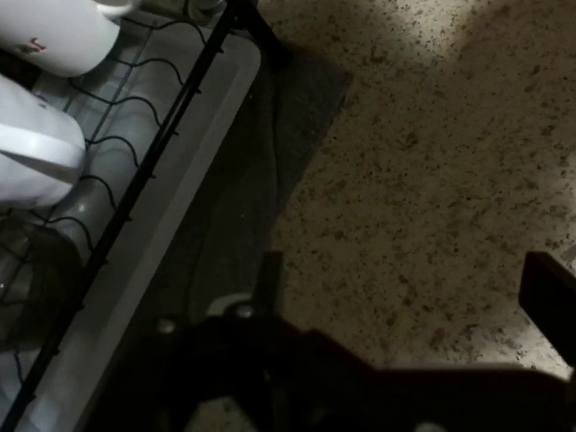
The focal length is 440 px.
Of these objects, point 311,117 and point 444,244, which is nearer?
point 444,244

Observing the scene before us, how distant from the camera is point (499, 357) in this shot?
0.279 m

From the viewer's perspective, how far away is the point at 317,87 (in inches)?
14.53

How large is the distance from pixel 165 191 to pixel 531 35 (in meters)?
0.300

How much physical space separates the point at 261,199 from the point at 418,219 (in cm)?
12.6

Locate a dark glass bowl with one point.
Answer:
[9,288]

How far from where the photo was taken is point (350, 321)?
1.053ft

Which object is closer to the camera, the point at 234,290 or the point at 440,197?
the point at 440,197

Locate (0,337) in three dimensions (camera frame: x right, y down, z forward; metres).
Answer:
(-0.212, 0.090, 0.341)

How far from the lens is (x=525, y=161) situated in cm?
29.9

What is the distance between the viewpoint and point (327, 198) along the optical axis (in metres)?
0.349

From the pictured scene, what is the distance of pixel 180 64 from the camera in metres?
0.361

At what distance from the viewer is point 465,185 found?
31.1cm

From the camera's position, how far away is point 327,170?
35.5 centimetres

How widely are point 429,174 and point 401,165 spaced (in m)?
0.022

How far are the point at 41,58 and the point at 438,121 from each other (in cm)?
32.3

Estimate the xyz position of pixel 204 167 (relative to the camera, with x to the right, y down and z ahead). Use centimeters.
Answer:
(-6.4, -3.7, 34.2)
